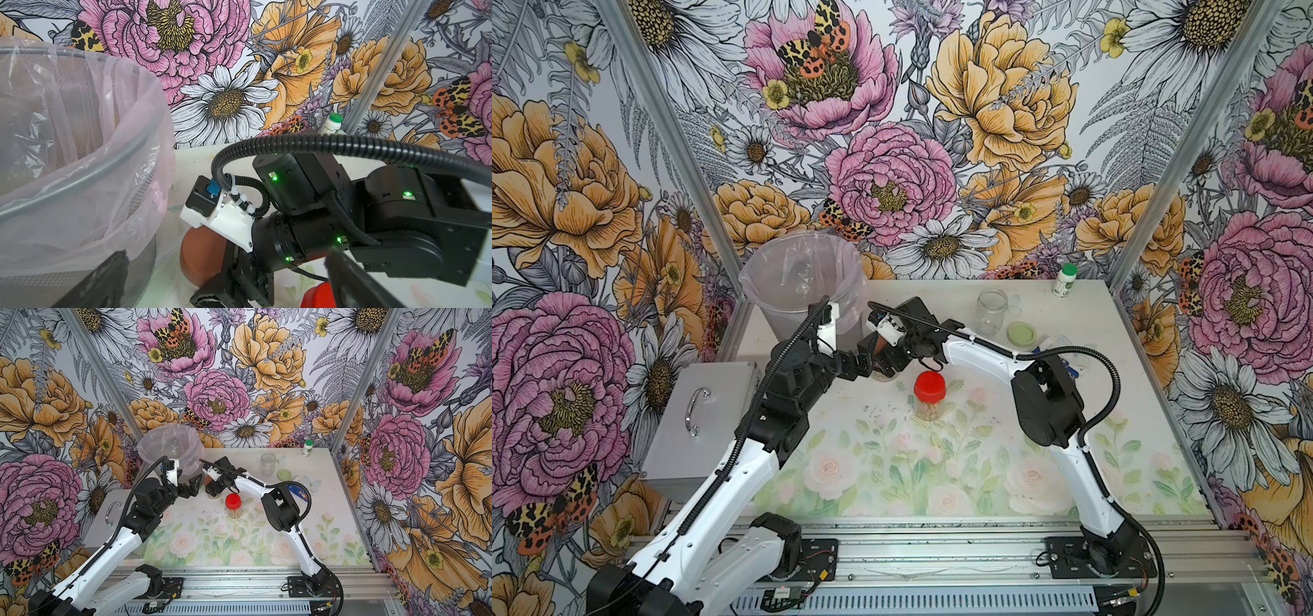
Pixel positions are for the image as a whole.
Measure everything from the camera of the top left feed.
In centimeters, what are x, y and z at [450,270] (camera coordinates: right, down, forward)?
(15.1, 8.0, 16.8)

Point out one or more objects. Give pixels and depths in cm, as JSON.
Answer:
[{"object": "thin plastic liner", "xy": [70, 128], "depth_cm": 21.9}, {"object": "brown lid", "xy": [200, 255], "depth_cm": 26.3}]

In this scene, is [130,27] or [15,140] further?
[130,27]

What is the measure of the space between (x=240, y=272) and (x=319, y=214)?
0.323 ft

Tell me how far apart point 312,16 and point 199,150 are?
1.482 feet

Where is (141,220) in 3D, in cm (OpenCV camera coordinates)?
(-9.4, 5.5, 17.9)

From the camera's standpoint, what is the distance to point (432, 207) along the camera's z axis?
0.537 feet

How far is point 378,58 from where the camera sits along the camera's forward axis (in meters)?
0.743

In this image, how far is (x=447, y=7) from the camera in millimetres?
604

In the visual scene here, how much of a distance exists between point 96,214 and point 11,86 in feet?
0.603

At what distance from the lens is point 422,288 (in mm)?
431

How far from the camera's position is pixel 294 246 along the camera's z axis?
0.225 meters

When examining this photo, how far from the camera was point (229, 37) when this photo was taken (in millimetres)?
471

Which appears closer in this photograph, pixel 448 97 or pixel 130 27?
pixel 130 27

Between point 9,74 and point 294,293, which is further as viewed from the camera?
point 294,293

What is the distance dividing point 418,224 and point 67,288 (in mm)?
280

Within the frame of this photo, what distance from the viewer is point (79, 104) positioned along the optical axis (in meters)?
0.224

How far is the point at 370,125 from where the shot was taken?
2.728ft
